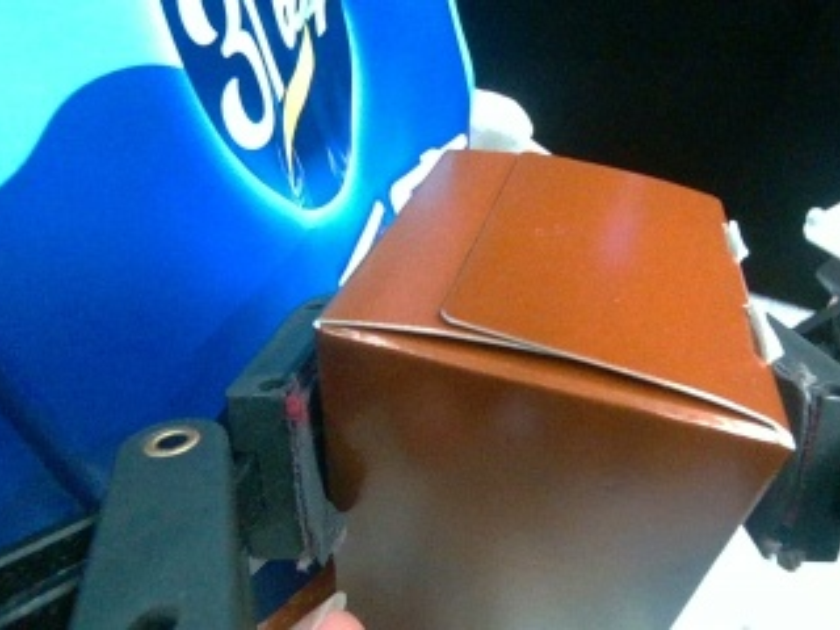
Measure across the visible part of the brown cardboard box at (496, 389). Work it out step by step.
True span ≈ 5.8 cm
Edge pixels: (324, 389), (775, 389)
Span in pixels = 775 - 324 = 451 px
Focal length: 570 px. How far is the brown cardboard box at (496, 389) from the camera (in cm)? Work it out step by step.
Depth = focal length * true span / span in pixels = 570 * 5.8 / 451 = 7.3 cm
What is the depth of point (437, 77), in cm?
15.5
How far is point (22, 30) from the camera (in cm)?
5.3
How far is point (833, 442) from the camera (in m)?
0.075
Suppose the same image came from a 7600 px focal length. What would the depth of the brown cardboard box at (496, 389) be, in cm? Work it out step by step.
Depth = focal length * true span / span in pixels = 7600 * 5.8 / 451 = 97.7 cm
